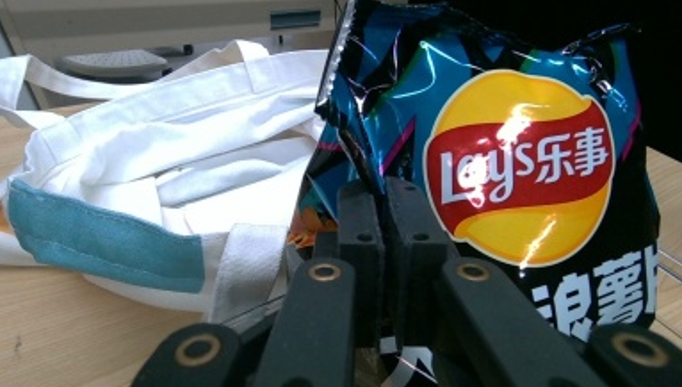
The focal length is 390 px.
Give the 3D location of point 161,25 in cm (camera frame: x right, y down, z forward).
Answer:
(-59.8, -55.7, 126.6)

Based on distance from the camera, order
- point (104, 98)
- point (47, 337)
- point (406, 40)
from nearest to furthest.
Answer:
point (406, 40)
point (47, 337)
point (104, 98)

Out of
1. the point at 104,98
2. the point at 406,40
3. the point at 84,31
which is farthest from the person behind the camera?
the point at 84,31

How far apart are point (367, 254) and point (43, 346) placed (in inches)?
9.32

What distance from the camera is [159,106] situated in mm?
325

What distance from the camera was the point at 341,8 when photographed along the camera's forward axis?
1.537 metres

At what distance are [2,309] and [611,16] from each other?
4.514ft

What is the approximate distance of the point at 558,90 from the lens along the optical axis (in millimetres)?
145

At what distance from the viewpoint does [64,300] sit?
243 mm

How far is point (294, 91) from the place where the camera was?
1.183ft

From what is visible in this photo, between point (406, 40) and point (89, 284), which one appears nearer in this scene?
point (406, 40)

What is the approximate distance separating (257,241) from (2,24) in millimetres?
1360

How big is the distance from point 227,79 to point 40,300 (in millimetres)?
219

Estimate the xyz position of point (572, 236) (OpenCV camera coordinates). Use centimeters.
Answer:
(8.8, 1.6, 14.8)

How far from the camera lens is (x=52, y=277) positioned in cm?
25.5

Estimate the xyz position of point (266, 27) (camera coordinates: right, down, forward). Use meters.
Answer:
(-0.281, -0.622, 1.438)

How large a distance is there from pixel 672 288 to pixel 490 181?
0.270 meters

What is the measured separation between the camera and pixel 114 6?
1.169m

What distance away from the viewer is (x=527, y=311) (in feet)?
0.202

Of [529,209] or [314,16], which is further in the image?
[314,16]

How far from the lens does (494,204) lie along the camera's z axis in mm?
136

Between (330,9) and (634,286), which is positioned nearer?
(634,286)

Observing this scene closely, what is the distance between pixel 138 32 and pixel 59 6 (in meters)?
0.211
